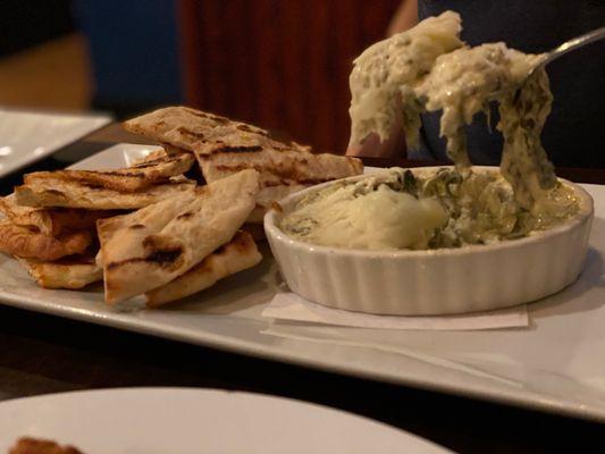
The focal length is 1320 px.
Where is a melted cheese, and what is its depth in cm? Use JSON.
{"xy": [459, 98], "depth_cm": 59.0}
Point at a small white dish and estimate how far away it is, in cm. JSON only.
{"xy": [433, 267], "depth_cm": 59.7}
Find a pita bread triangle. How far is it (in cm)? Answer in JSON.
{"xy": [171, 235], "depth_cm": 61.9}
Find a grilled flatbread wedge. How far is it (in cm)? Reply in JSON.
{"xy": [243, 152], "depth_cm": 68.7}
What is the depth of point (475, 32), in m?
0.914
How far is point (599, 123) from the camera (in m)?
0.905
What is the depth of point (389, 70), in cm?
61.7
